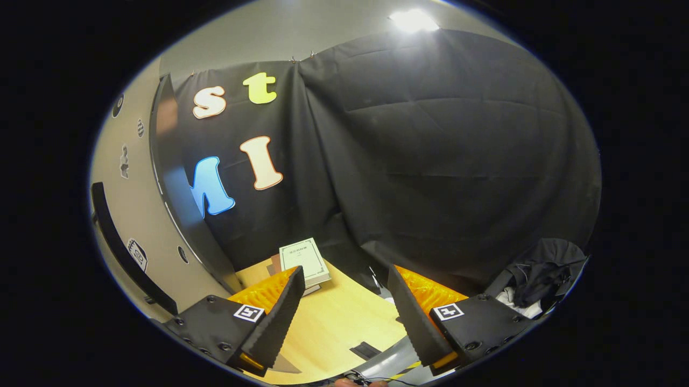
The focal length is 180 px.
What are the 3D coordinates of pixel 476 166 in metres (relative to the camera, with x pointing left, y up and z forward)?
(-0.486, 0.130, 0.493)

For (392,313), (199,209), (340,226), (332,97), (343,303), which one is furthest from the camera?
(340,226)

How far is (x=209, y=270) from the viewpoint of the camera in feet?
1.004

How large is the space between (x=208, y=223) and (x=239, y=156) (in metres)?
0.408

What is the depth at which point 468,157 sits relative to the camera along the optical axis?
0.502 m

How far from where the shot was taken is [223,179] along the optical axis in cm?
67.6

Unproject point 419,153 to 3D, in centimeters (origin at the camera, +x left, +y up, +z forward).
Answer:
(-29.7, 20.0, 62.9)

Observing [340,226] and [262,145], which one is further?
[340,226]

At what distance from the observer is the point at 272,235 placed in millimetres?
869

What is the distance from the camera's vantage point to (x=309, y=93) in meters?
0.840

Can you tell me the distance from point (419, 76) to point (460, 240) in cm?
81.9

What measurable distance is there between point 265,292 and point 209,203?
31.09 inches

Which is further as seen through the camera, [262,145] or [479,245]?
[262,145]

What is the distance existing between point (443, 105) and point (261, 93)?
0.940 m

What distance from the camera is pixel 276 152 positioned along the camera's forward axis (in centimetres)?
85.0

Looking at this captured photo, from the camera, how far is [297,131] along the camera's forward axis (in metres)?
0.861

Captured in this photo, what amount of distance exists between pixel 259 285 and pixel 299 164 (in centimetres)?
86.7

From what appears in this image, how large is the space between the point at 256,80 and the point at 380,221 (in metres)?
1.187

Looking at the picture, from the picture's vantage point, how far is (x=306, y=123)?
2.856 feet

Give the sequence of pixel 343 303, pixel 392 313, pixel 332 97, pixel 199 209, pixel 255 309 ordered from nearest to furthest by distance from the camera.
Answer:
1. pixel 255 309
2. pixel 392 313
3. pixel 343 303
4. pixel 199 209
5. pixel 332 97

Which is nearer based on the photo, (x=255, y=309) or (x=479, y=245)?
(x=255, y=309)

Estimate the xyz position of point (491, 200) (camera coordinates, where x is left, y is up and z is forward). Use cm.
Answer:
(-56.5, -1.1, 49.1)

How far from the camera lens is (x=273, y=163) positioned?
0.845 m
